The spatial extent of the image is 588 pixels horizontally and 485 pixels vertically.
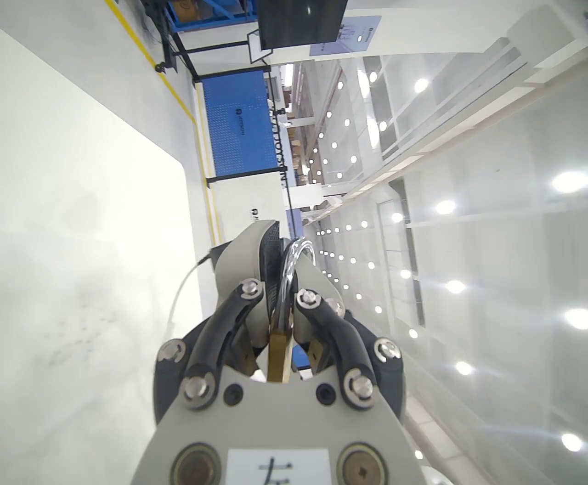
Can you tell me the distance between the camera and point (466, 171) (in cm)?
455.0

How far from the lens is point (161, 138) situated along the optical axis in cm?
196.6

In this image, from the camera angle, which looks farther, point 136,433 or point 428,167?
point 428,167

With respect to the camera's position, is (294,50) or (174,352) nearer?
(174,352)

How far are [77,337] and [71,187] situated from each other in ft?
0.605

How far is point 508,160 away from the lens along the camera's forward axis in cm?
384.1

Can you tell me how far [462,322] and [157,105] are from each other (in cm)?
673.4

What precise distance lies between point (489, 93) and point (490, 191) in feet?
5.975

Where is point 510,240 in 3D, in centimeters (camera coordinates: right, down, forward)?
(427.1, -4.0, 391.6)

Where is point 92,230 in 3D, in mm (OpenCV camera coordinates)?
(-263, -17, 287)

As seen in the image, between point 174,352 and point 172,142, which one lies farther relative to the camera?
point 172,142

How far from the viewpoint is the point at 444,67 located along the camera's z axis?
431.7 cm

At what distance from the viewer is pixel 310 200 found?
21.299 ft

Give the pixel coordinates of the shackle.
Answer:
[296,255]

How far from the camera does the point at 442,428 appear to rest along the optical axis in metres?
5.390

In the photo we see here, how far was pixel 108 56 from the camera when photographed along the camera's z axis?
4.285 feet

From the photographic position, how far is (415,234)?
227.61 inches

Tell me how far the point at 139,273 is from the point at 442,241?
623.1 centimetres
